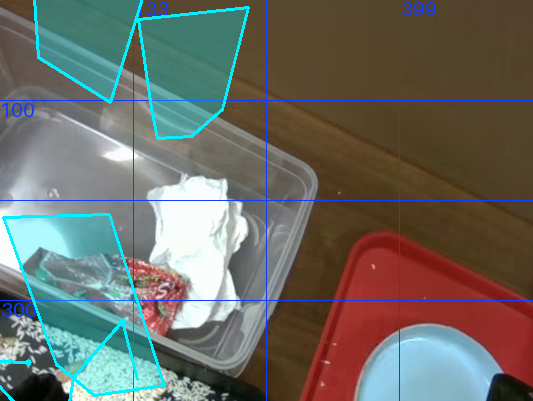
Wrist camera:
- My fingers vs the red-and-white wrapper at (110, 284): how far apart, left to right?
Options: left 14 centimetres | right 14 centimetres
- left 14 centimetres
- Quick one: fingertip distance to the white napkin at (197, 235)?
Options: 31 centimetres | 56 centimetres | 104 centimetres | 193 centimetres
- 31 centimetres
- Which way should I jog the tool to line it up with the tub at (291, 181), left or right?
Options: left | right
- right
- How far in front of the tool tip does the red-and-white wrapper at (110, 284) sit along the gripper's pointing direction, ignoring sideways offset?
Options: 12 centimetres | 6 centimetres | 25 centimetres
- 25 centimetres
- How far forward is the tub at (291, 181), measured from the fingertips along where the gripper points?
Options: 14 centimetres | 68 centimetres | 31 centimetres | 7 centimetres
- 31 centimetres
